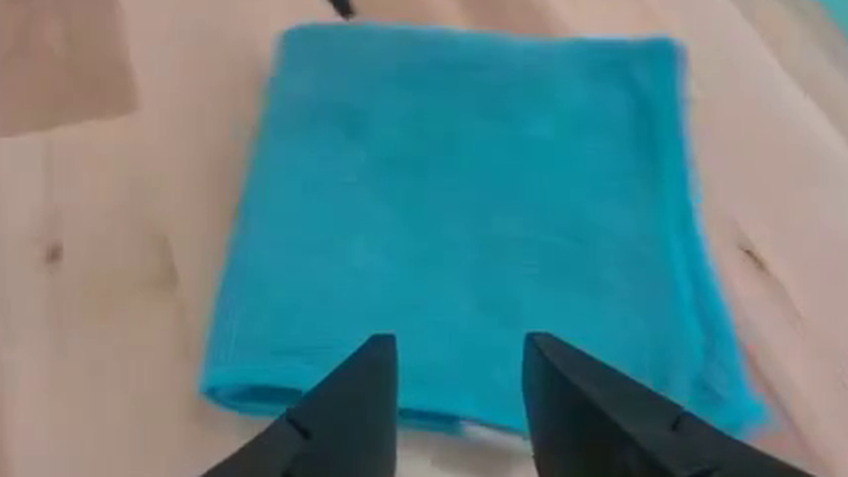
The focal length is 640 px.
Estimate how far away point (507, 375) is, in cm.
18.3
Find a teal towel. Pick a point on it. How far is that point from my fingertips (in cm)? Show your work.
Where the fingertips would meet: pixel (461, 354), depth ≈ 10.9 cm
Teal towel: pixel (468, 205), depth ≈ 21.2 cm
Ahead = object depth - fingertip depth = 21.2 - 10.9 = 10.3 cm
Right of the fingertips ≈ 1.2 cm
Down from the fingertips ≈ -3.2 cm
Total distance = √(ahead² + right² + down²) = √(10.3² + 1.2² + (-3.2)²) = 10.9 cm
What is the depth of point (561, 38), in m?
0.27
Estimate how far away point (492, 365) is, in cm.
18.5
